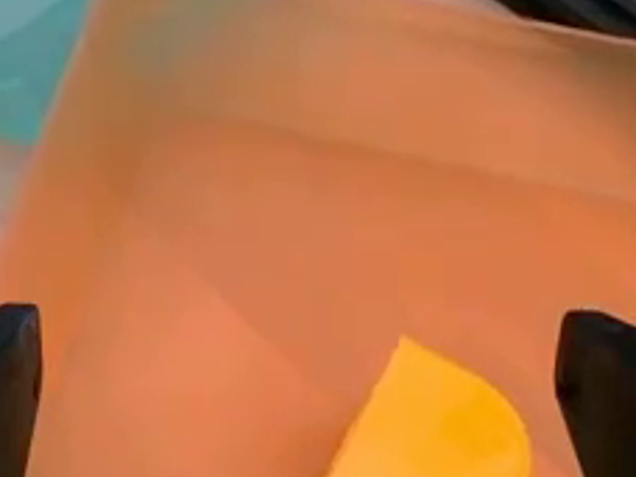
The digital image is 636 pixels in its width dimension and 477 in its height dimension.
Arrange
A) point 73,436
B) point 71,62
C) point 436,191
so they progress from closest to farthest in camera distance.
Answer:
point 71,62 < point 73,436 < point 436,191

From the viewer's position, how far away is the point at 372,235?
296 millimetres

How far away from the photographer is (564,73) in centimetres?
26.7

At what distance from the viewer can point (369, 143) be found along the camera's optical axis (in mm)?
308

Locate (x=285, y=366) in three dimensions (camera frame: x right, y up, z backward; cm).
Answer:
(-1.0, -3.8, -27.4)

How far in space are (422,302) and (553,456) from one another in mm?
57

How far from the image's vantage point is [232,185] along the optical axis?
300 millimetres

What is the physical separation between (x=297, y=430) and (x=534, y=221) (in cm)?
10.4

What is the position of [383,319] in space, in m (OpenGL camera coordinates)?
(0.019, -0.025, -0.284)

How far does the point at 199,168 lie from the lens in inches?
11.86

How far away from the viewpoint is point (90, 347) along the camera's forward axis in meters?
0.270

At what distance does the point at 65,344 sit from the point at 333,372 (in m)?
0.081

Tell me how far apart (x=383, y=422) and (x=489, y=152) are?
12.9 cm

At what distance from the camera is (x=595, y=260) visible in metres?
0.299

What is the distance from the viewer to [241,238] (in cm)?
29.1

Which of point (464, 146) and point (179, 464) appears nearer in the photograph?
point (179, 464)

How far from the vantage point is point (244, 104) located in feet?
0.991

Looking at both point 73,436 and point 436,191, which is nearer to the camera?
point 73,436

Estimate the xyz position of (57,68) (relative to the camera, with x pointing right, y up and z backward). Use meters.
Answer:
(-0.080, 0.052, -0.266)

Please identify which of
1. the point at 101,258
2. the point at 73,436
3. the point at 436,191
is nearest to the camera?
the point at 73,436

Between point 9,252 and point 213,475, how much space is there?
3.50 inches

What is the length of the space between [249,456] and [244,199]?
0.273 feet
